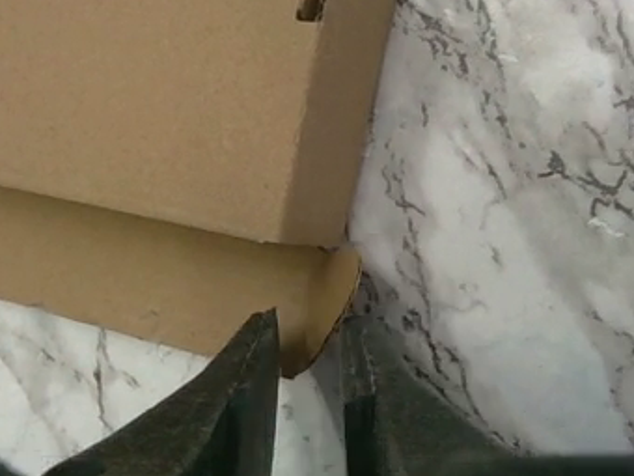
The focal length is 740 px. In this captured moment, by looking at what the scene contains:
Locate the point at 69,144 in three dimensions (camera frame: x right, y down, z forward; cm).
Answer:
(-4.9, -1.9, 14.8)

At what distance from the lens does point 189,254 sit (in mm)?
168

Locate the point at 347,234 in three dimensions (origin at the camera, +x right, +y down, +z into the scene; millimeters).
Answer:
(7, -1, 161)

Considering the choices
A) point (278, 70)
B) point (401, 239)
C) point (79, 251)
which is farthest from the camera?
point (79, 251)

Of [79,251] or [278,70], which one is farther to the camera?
[79,251]

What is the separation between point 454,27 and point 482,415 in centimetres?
8.1

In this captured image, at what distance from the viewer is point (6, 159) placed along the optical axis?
15.4 cm

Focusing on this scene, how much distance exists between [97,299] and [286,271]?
0.050 m

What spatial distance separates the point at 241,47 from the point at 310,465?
0.091m

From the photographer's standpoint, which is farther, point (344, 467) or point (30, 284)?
point (30, 284)

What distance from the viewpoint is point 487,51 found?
151mm

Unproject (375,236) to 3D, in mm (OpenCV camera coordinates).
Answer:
(13, 0, 159)

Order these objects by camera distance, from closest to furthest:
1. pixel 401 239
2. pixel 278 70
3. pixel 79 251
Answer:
1. pixel 278 70
2. pixel 401 239
3. pixel 79 251

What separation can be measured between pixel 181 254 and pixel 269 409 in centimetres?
6.4

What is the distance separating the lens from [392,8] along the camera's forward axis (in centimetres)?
15.6

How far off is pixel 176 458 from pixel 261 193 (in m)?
0.063

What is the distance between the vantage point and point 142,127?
0.142m

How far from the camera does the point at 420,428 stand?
87 mm

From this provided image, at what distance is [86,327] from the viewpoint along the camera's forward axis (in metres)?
0.186

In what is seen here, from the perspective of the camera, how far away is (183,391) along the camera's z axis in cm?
10.2

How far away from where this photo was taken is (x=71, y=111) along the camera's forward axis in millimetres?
148

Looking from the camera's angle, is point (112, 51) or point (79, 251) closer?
point (112, 51)

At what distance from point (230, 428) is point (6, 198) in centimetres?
12.3
